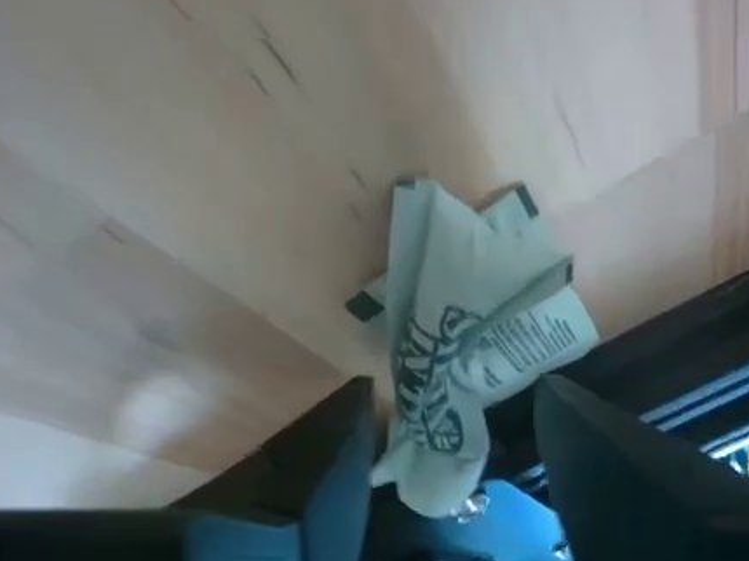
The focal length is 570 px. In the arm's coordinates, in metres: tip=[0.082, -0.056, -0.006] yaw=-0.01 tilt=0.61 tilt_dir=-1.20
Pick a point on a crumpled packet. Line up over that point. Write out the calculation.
Crumpled packet: at (464, 331)
Spot straight below the gripper: (458, 395)
Offset right in the picture ≈ 0.001 m
Offset up in the picture ≈ 0.015 m
Picture right, in the arm's axes = (cos(yaw), sin(yaw)) = (cos(-0.01), sin(-0.01)) = (1.000, -0.010)
Picture up, in the arm's axes = (-sin(yaw), cos(yaw)) = (0.010, 1.000)
Move = offset right · picture right + offset up · picture up = 0.001 · (1.000, -0.010) + 0.015 · (0.010, 1.000) = (0.001, 0.015) m
Target = tip + move = (0.082, -0.056) + (0.001, 0.015) = (0.083, -0.041) m
Length of the move = √(0.001² + 0.015²) = 0.015 m
Lined up before the move (within 0.02 m)? 0.015 < 0.02, so yes
